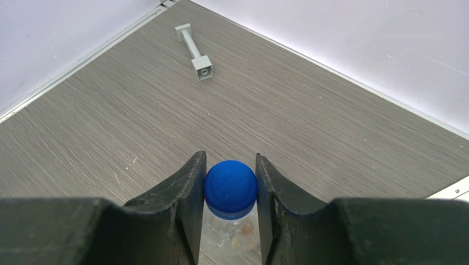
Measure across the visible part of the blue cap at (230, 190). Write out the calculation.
Real size ≈ 3.1 cm
Edge pixels: (230, 160), (230, 219)
Size in the image = 219 − 160 = 59 px
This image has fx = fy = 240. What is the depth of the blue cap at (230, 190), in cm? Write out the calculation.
Distance from the camera = focal length × real size ÷ size in the image = 240 × 3.1 ÷ 59 = 12.6 cm
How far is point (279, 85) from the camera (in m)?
0.462
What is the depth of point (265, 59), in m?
0.495
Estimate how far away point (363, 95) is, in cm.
44.9
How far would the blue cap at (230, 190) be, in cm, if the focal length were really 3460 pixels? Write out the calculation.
Distance from the camera = focal length × real size ÷ size in the image = 3460 × 3.1 ÷ 59 = 181.8 cm
